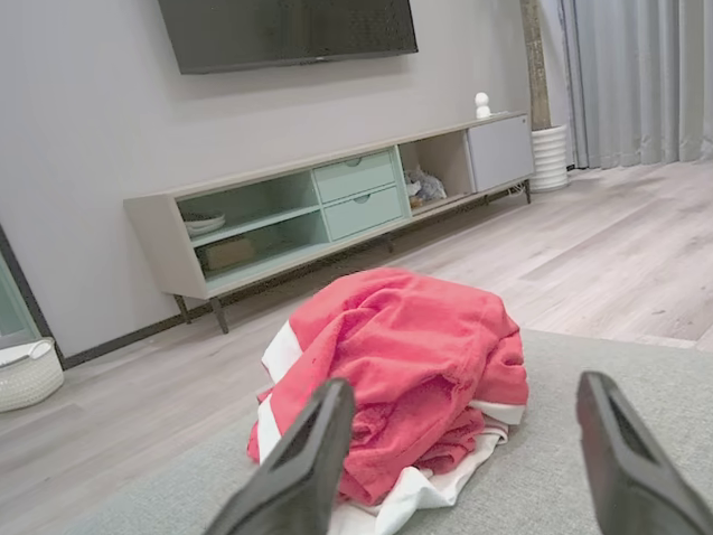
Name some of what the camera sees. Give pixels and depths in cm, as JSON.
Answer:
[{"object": "TV cabinet", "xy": [320, 206], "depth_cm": 232.0}]

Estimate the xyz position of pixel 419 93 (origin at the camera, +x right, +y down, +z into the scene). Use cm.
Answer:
(34.2, -90.8, 306.7)

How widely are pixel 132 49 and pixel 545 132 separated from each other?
2.163 metres

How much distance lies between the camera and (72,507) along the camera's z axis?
4.010ft

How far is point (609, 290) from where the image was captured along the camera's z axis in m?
1.568

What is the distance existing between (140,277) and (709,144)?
10.728 feet

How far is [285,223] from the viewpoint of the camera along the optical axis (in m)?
2.488

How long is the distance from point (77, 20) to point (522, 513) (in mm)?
2311

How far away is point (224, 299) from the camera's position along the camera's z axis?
2.503m

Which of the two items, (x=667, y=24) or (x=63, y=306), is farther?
(x=667, y=24)

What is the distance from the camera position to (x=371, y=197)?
2.459 m

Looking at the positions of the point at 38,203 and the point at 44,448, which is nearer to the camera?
the point at 44,448

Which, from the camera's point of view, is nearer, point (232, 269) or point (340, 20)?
point (232, 269)

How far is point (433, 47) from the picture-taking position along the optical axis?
10.213 feet

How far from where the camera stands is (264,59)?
2.451m

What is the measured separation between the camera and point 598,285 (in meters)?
1.631

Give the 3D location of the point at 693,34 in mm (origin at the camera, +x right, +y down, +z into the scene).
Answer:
(1993, -1404, 3195)

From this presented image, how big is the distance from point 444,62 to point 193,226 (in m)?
1.775
